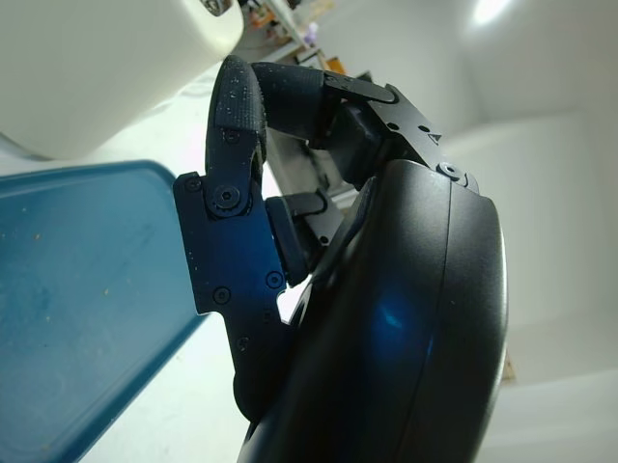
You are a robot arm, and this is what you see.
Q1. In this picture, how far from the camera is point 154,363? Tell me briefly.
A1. The depth of point 154,363 is 0.236 meters.

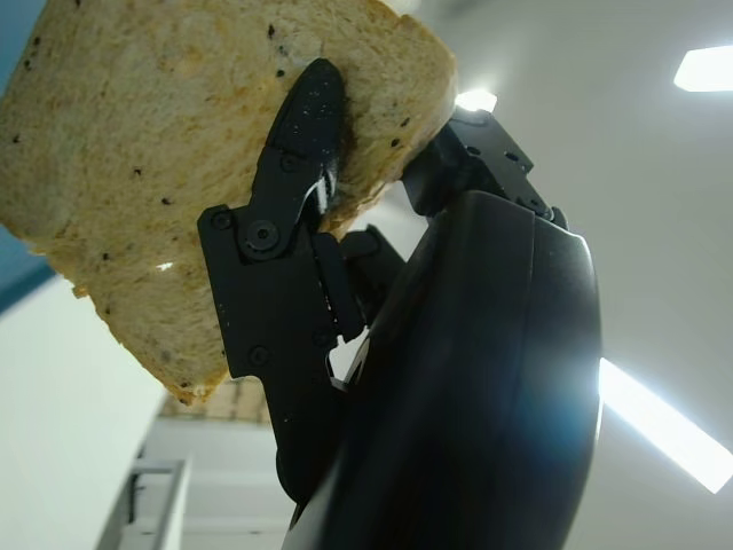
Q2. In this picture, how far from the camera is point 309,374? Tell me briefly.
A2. The depth of point 309,374 is 0.073 meters.

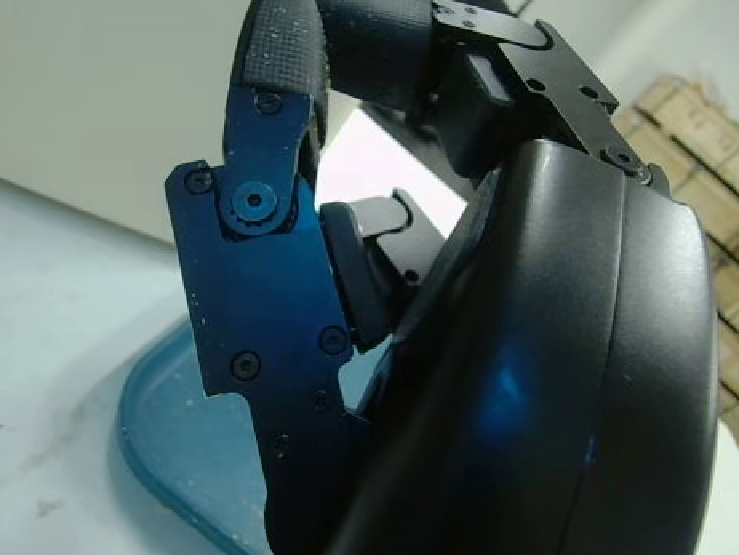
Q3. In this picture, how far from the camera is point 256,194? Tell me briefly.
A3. The depth of point 256,194 is 0.071 meters.

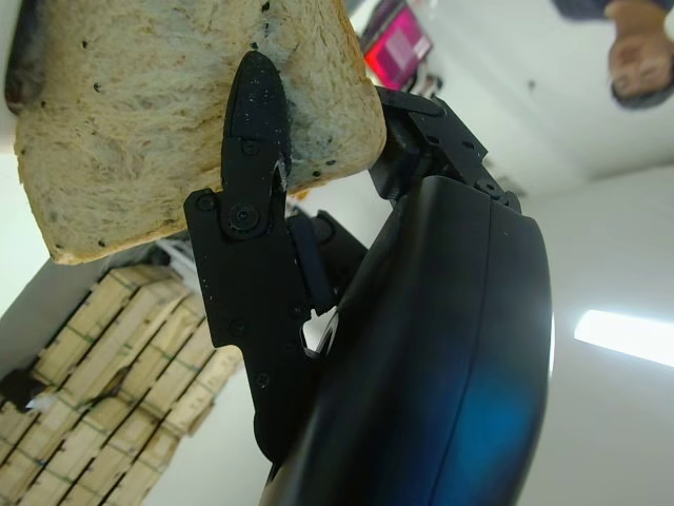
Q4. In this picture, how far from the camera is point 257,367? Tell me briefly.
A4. The depth of point 257,367 is 0.070 meters.

